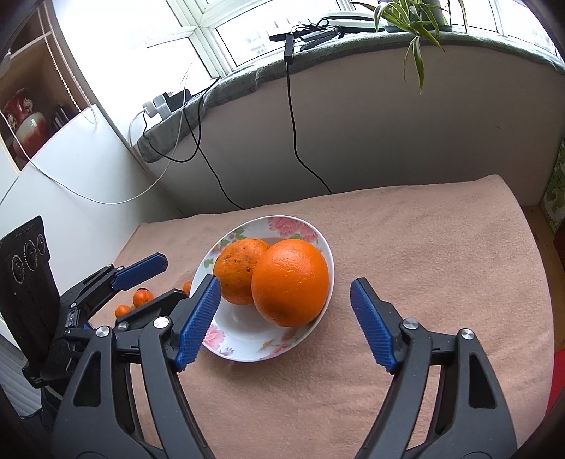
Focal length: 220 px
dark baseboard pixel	No dark baseboard visible
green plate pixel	Not in view
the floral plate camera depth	9.7 inches
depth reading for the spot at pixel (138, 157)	20.9 inches
